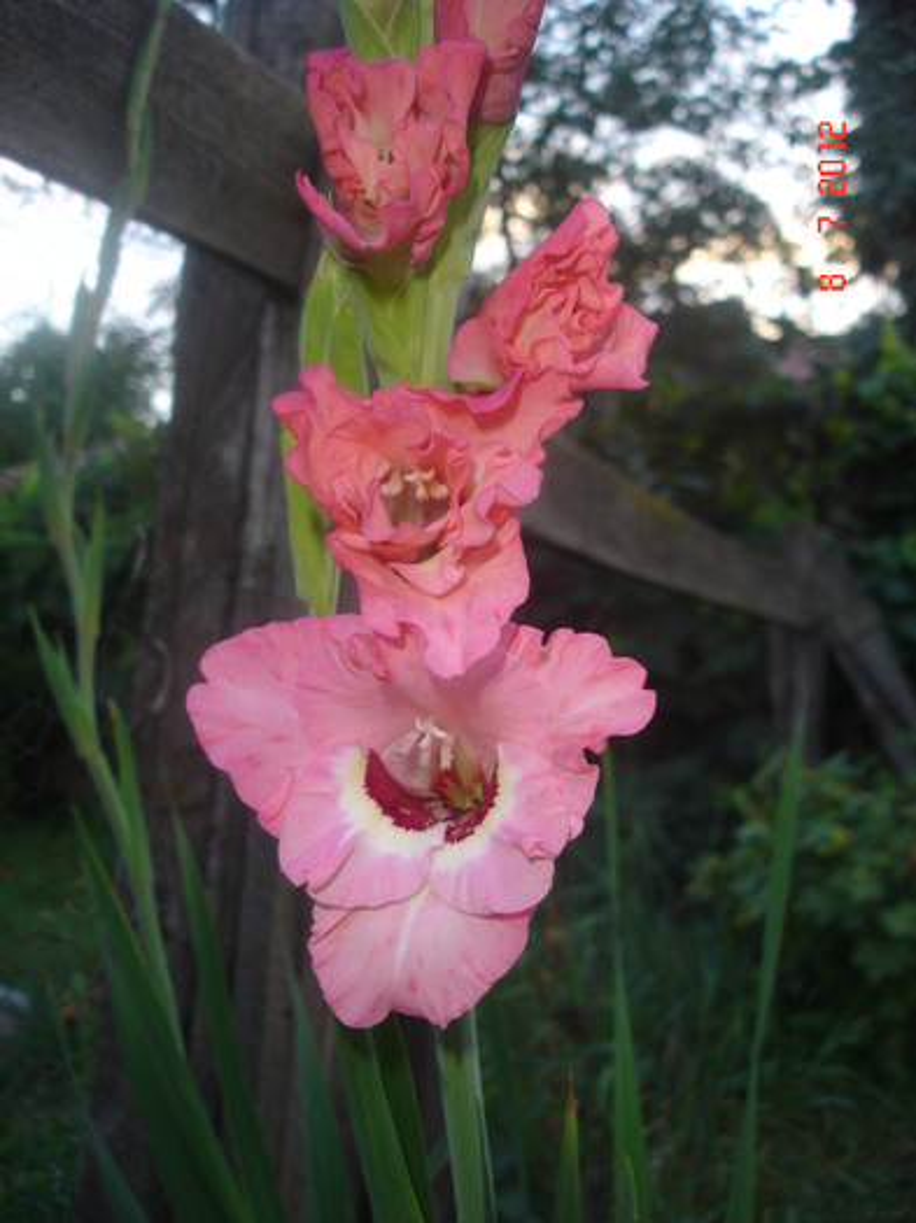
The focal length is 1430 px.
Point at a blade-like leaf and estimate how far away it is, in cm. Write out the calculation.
Pixel: (320, 1130)
Endpoints: (290, 972), (334, 1221)
Size in pixels = sqrt((334 - 290)^2 + (1221 - 972)^2) = 253 px
Actual size: about 7.5 cm
Distance = focal length * actual size / size in pixels = 1430 * 7.5 / 253 = 42.4 cm
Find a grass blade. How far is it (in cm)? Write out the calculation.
Pixel: (767, 977)
Endpoints: (735, 1219), (800, 725)
Size in pixels = sqrt((800 - 735)^2 + (1219 - 725)^2) = 498 px
Actual size: about 14.3 cm
Distance = focal length * actual size / size in pixels = 1430 * 14.3 / 498 = 41.1 cm
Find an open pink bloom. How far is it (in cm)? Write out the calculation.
Pixel: (413, 793)
Endpoints: (231, 639), (539, 900)
Size in pixels = sqrt((539 - 231)^2 + (900 - 639)^2) = 404 px
Actual size: about 9.0 cm
Distance = focal length * actual size / size in pixels = 1430 * 9.0 / 404 = 31.9 cm
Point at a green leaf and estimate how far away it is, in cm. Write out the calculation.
Pixel: (348, 371)
Endpoints: (315, 613), (334, 259)
Size in pixels = sqrt((334 - 315)^2 + (613 - 259)^2) = 355 px
Actual size: about 8.4 cm
Distance = focal length * actual size / size in pixels = 1430 * 8.4 / 355 = 33.8 cm
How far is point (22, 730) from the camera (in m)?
0.54
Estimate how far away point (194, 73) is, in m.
0.50
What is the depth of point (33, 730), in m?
0.55
